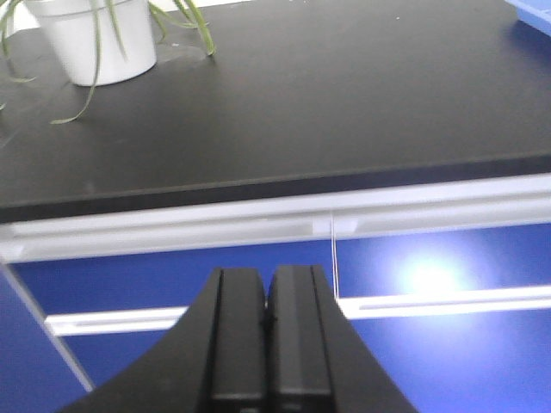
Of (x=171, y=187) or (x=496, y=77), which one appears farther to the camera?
(x=496, y=77)

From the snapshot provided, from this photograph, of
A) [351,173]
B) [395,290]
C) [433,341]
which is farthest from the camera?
[433,341]

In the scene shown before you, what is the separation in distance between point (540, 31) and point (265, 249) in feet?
1.582

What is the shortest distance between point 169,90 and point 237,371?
0.557m

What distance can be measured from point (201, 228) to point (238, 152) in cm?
9.1

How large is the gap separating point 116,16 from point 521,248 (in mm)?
581

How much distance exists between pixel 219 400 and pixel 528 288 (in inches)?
20.76

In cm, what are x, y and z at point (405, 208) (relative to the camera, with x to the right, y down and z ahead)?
(14.0, 2.0, 43.0)

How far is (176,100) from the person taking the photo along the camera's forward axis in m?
0.566

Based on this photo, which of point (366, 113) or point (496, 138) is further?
point (366, 113)

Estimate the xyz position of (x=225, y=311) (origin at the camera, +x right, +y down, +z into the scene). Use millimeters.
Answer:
(-10, 29, 100)

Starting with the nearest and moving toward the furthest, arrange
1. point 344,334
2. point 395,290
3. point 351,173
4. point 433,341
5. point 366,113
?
1. point 344,334
2. point 351,173
3. point 366,113
4. point 395,290
5. point 433,341

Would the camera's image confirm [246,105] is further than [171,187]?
Yes

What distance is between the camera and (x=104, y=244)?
1.566 feet

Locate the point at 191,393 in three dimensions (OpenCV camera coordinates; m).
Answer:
(-0.012, 0.033, 0.068)

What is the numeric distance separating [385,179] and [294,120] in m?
0.135

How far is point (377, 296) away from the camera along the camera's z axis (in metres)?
0.515

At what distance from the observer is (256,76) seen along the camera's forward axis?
0.599 meters

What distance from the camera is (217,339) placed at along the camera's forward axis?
9.0cm

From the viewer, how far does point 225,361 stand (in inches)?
3.33

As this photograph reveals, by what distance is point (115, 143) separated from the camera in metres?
0.487

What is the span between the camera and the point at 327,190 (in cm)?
38.9

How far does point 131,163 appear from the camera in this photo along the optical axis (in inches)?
17.45
